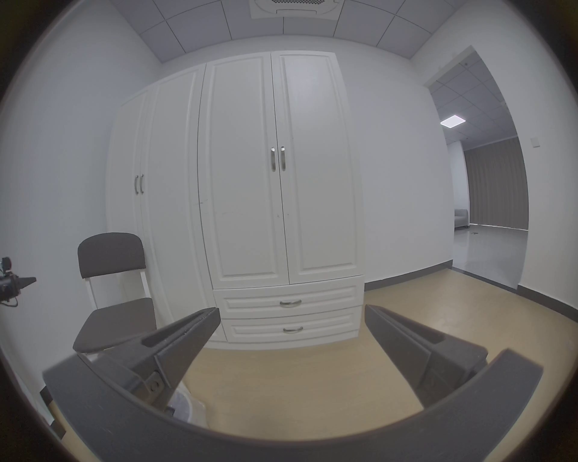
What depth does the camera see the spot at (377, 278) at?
Approx. 137.0 cm.

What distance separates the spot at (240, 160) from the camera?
Approx. 67.3 cm.

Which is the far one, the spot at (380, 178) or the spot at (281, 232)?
The spot at (380, 178).

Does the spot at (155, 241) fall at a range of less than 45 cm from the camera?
No.

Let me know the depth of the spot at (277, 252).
Approx. 73.0 cm.

